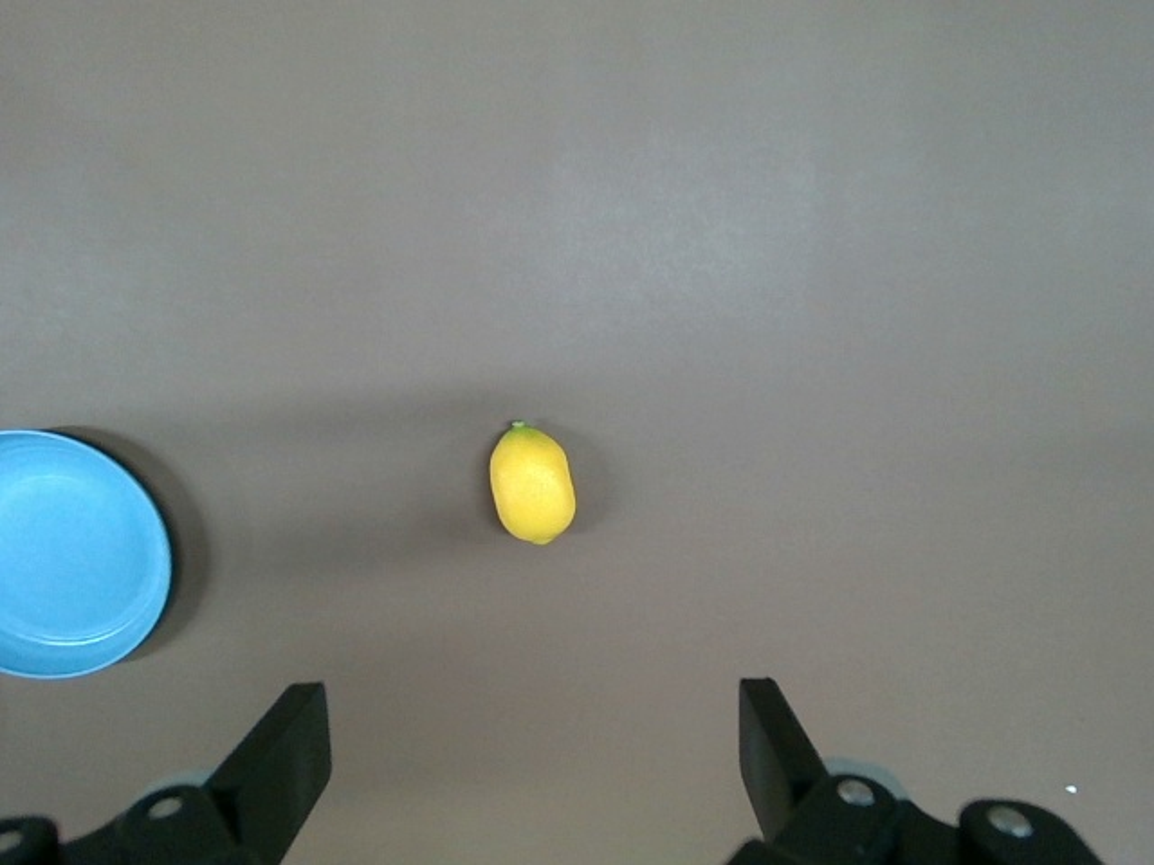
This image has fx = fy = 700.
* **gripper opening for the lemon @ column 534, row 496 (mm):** 57
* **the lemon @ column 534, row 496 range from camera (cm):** 49.3
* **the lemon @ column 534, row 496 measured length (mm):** 92
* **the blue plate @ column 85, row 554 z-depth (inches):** 21.7
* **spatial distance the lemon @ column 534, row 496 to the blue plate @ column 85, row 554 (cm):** 37.0
